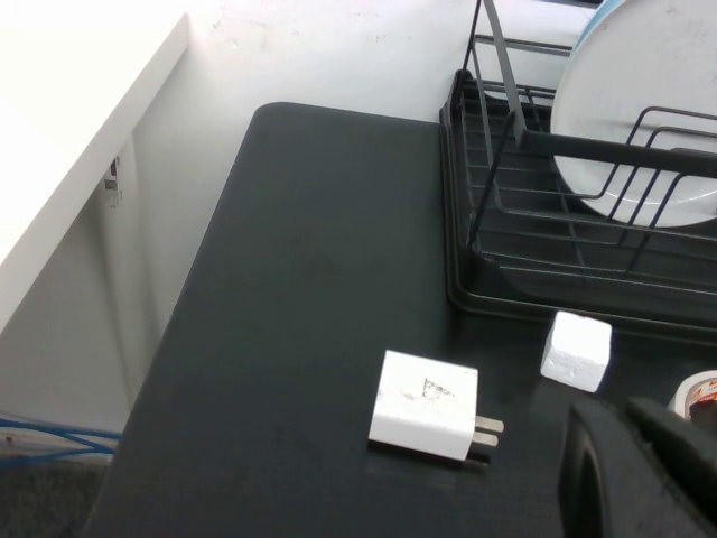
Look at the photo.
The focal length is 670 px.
### Do you think the point at (x=630, y=308) or the point at (x=254, y=453) is closer to the camera?
[A] the point at (x=254, y=453) [B] the point at (x=630, y=308)
A

### Depth to the point at (x=127, y=257), please.
[A] 272.3 cm [B] 147.1 cm [C] 79.4 cm [D] 42.9 cm
C

### Using depth, how far is the point at (x=458, y=348) from the point at (x=254, y=453)?
[A] 31.9 cm [B] 7.4 cm [C] 3.6 cm [D] 15.4 cm
D

### In terms of distance to the camera, which is greater: the point at (x=434, y=64) or the point at (x=61, y=209)?
[A] the point at (x=434, y=64) [B] the point at (x=61, y=209)
A

### How far does the camera sit from the point at (x=458, y=348)?
[A] 15.3 cm [B] 31.2 cm [C] 44.5 cm [D] 21.8 cm
C

